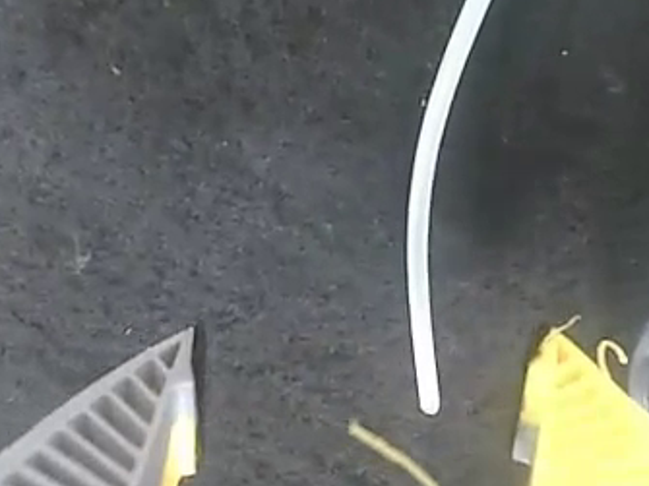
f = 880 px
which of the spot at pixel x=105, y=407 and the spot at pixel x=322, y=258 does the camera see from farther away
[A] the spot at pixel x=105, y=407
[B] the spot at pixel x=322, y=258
B
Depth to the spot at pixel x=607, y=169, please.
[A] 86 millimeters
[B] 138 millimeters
B
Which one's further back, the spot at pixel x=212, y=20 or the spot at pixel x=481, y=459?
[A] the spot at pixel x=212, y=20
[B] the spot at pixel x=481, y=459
B
